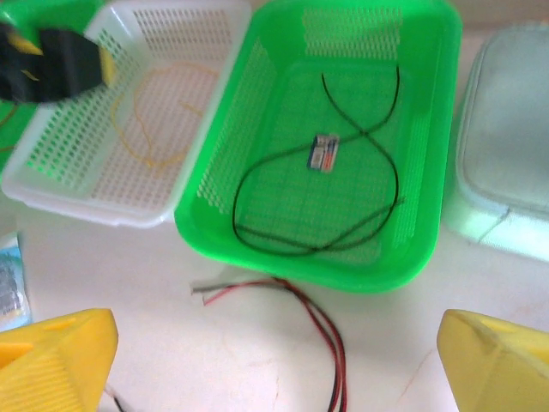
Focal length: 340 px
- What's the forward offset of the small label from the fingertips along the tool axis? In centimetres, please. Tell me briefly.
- The small label: 36.9 cm.
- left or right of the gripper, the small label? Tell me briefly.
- Looks like right.
